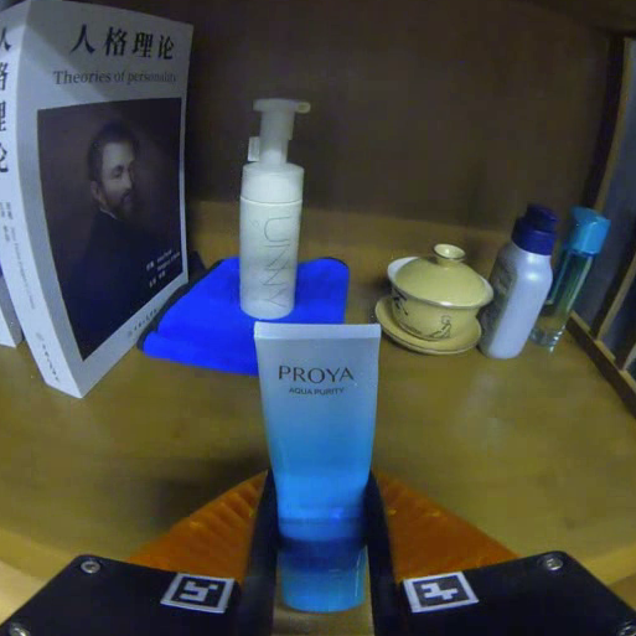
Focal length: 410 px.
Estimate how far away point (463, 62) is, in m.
0.277
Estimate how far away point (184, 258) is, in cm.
33.4
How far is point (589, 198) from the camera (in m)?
0.331
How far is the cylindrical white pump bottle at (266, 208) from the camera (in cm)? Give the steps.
Real span: about 4.1 cm
Edge pixels: (240, 207), (302, 211)
Span in pixels = sqrt((302 - 240)^2 + (211 - 207)^2) = 62 px
Depth = focal length * real span / span in pixels = 410 * 4.1 / 62 = 27.1 cm
